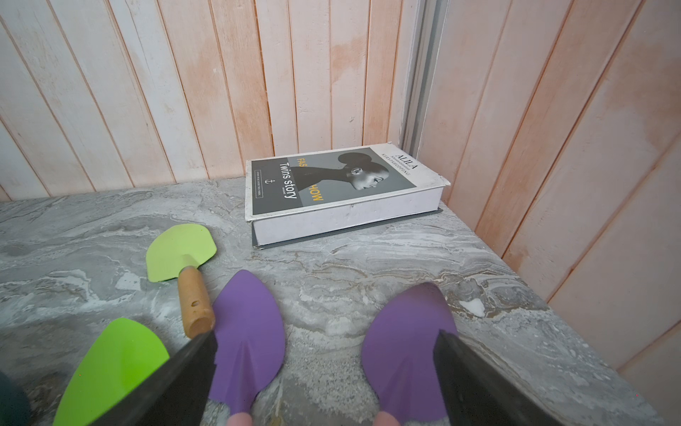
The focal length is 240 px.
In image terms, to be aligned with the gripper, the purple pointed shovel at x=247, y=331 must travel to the right.
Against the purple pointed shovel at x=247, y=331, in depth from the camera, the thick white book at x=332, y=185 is farther.
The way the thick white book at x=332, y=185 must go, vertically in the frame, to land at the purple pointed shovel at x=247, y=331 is down.
